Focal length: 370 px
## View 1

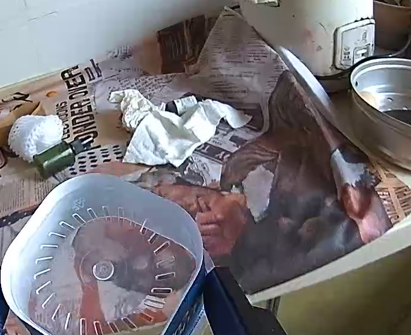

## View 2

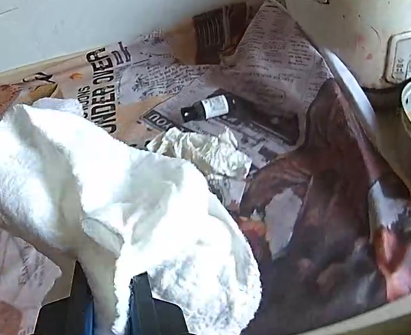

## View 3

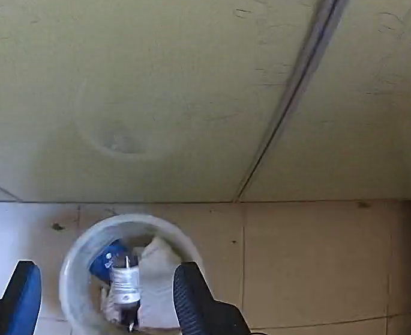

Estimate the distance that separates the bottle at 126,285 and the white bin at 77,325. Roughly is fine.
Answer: 85 mm
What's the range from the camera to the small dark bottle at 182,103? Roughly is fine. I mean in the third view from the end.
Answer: 564 mm
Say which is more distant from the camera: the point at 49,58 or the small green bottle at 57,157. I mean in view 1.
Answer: the point at 49,58
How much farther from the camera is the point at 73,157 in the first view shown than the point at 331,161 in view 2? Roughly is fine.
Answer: 80 mm
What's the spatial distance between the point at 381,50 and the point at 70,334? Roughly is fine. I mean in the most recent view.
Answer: 566 mm
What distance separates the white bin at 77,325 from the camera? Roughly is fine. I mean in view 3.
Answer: 395 mm
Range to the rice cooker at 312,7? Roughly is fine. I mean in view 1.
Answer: 485 mm
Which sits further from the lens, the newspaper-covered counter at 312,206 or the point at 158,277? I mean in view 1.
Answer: the newspaper-covered counter at 312,206
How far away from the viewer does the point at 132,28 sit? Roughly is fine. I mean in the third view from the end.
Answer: 711 mm
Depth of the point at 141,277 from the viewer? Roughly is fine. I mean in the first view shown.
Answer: 104 mm
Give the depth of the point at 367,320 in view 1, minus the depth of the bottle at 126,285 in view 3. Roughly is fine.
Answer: 101 mm
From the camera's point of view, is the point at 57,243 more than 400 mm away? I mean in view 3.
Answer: yes
